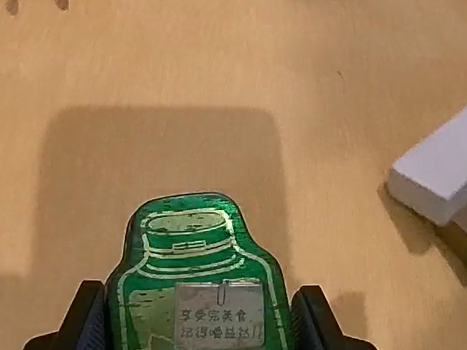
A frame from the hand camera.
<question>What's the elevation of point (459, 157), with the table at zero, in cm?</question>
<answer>1.9cm</answer>
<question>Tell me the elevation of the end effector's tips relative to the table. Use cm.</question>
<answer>3.4cm</answer>
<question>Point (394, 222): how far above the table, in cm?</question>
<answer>0.0cm</answer>
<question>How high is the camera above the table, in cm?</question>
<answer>16.5cm</answer>
